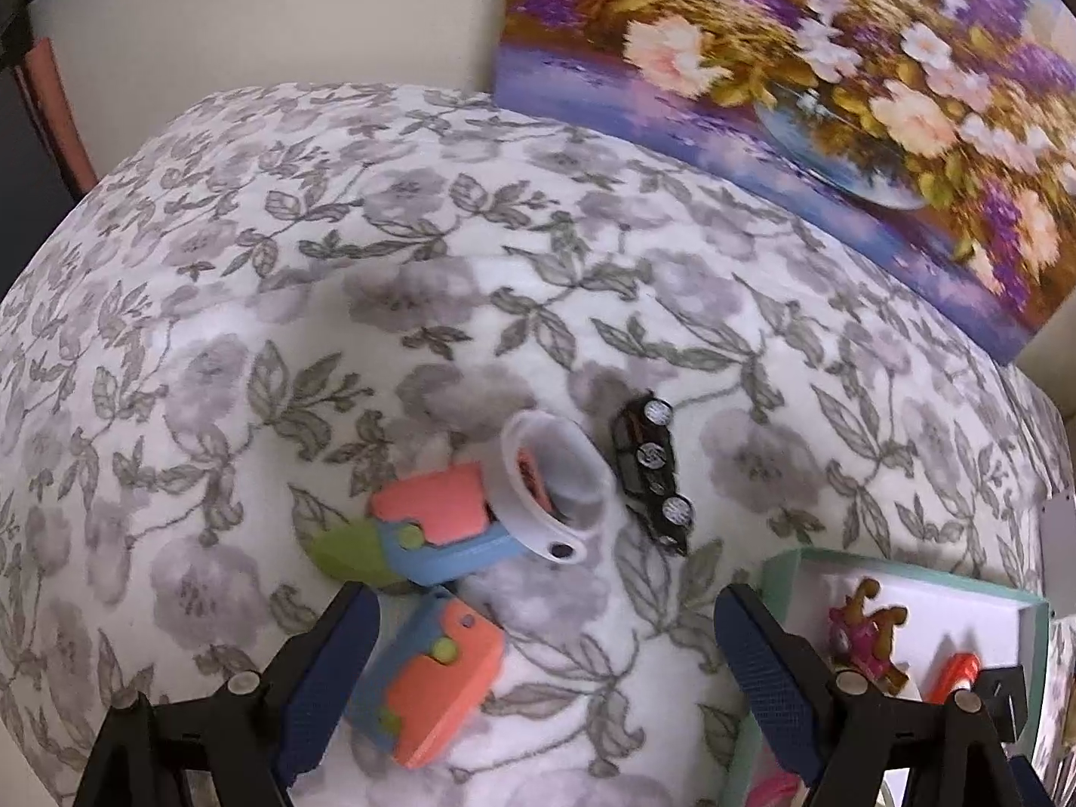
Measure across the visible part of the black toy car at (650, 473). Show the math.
Actual size: about 6.7 cm
Edges: (635, 400), (666, 552)
Size in the image = sqrt((666 - 635)^2 + (552 - 400)^2) = 155 px
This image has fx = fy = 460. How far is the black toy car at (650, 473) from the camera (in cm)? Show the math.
Depth = focal length * actual size / size in the image = 460 * 6.7 / 155 = 19.9 cm
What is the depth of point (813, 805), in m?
0.043
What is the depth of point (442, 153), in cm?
30.5
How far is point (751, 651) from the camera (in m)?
0.090
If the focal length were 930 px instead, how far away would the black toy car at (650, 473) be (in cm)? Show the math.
Depth = focal length * actual size / size in the image = 930 * 6.7 / 155 = 40.2 cm
